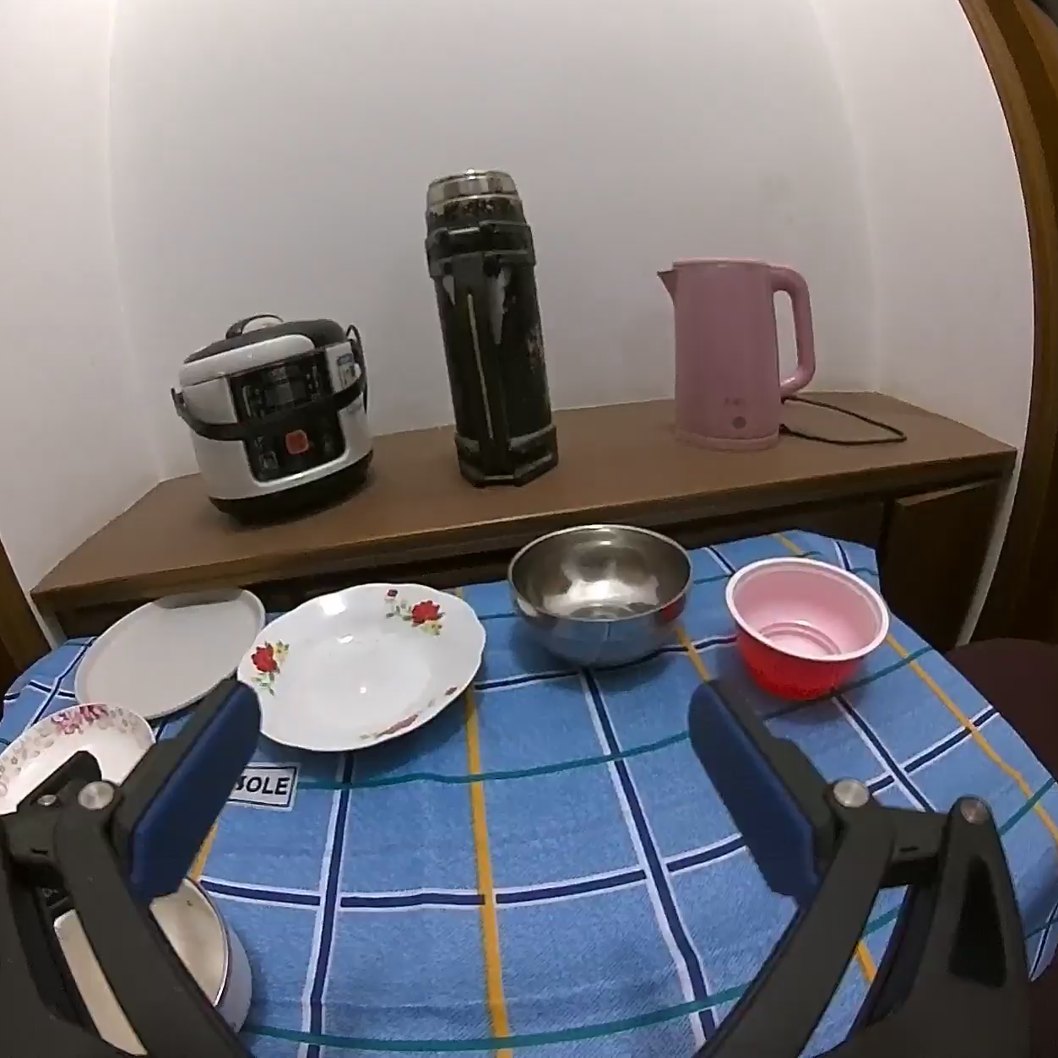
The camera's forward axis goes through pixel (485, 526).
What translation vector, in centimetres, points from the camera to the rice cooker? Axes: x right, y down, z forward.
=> -20.3, -13.7, 47.6
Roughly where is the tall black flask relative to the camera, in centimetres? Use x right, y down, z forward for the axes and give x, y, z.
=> 0.7, -27.6, 43.1
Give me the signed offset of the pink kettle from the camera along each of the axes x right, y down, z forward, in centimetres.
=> 29.9, -16.9, 53.4
